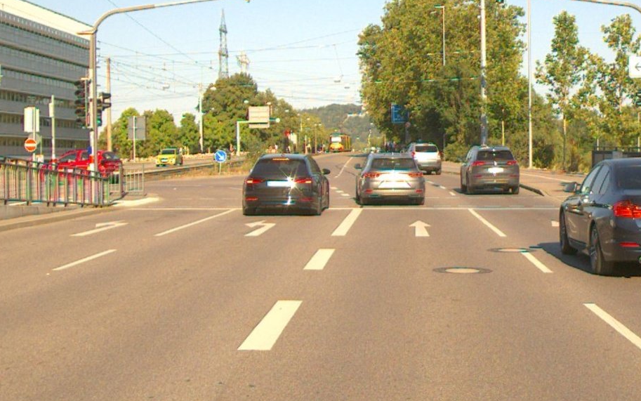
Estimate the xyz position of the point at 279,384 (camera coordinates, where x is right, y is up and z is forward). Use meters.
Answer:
(-0.26, -1.15, 7.63)

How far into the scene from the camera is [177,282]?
44.6 ft

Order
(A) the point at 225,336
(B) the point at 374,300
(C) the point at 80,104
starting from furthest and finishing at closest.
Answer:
(C) the point at 80,104
(B) the point at 374,300
(A) the point at 225,336

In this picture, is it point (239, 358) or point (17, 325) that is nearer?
point (239, 358)

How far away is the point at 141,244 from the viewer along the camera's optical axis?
63.1 ft

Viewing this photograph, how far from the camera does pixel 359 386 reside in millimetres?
7475

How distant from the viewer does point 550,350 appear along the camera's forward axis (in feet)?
28.6

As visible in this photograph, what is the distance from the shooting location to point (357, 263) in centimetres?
1596

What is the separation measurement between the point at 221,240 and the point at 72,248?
2.54 metres

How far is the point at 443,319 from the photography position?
33.9ft

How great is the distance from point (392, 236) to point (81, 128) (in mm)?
16751

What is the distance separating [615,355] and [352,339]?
2.22m

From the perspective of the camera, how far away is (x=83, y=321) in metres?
10.5

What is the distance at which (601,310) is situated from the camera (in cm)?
1079

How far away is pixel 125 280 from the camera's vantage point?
13.9 m

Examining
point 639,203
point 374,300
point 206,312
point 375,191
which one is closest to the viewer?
point 206,312

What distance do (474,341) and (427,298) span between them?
2.76m

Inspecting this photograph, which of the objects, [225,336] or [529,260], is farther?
[529,260]

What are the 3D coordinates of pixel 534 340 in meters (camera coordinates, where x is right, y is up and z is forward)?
(1.75, -1.10, 9.20)

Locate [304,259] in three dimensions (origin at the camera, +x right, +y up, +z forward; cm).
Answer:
(-22, -79, 1638)

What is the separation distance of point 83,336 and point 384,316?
270 cm

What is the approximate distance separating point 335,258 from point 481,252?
96.2 inches

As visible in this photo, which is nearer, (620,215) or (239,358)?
(239,358)
